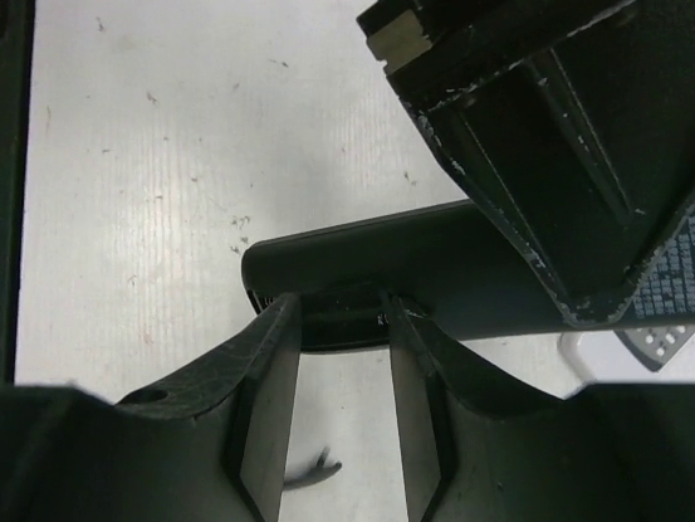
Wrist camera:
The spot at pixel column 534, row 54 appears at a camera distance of 81 mm.
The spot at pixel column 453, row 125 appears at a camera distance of 98 mm.
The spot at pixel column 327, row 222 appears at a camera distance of 284 mm.
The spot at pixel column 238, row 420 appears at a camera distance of 73 mm.
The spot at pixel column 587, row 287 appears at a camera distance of 122 mm.
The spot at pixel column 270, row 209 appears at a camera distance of 282 mm.
